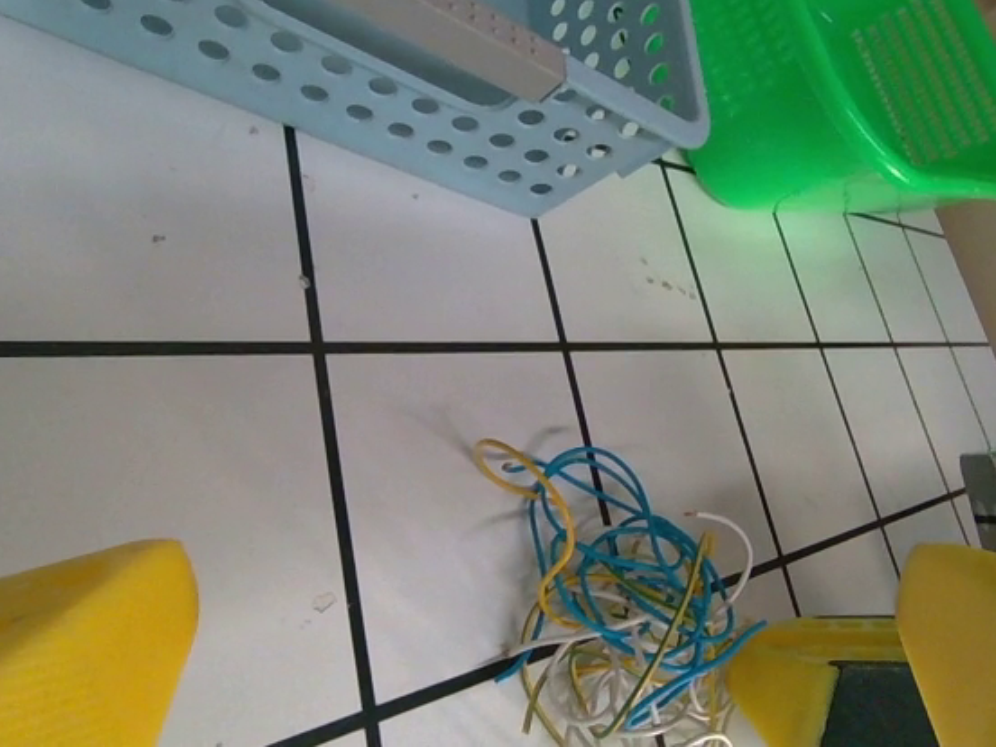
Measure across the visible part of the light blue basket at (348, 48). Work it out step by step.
True span ≈ 18.7 cm
Opposite edges: (89, 48), (693, 48)
Span in the image = 693 - 89 = 604 px
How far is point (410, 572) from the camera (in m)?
0.203
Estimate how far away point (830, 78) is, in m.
0.289
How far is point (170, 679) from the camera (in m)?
0.089
